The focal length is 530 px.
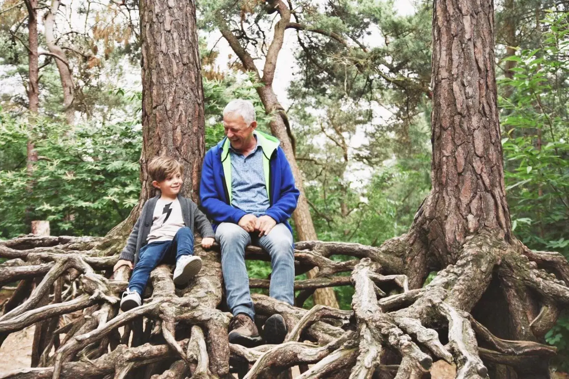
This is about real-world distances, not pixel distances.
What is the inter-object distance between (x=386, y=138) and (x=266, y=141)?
30.3ft

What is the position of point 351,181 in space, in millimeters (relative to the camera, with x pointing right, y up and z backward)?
(1418, 174, -11195)

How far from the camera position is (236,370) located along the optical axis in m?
3.22

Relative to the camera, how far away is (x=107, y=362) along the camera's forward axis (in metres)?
2.46

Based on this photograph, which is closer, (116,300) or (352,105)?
(116,300)

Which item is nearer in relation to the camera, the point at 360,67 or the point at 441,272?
the point at 441,272

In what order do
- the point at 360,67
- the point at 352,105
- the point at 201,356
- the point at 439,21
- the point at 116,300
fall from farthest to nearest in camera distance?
the point at 352,105
the point at 360,67
the point at 439,21
the point at 116,300
the point at 201,356

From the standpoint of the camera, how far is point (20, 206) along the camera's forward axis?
768 cm

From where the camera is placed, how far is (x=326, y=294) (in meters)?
8.52

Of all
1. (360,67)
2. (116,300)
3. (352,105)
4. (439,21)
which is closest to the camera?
(116,300)

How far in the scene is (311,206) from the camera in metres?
10.9

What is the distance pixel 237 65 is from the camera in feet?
33.4

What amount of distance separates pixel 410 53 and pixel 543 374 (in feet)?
23.1

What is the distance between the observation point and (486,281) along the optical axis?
11.1 feet

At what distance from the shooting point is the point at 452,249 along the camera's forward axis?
3.69 m

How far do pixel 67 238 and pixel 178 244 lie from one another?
1525 millimetres

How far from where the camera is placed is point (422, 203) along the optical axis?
4004 mm

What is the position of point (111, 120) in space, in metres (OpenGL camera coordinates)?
(-2.40, 0.95, -7.34)

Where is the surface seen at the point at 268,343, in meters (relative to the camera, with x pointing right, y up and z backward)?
(-0.08, -0.83, -2.88)

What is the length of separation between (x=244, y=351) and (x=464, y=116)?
2259 millimetres

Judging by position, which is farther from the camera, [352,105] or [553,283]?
[352,105]

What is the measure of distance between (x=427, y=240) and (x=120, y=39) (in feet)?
27.4

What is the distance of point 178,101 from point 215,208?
3.01 ft
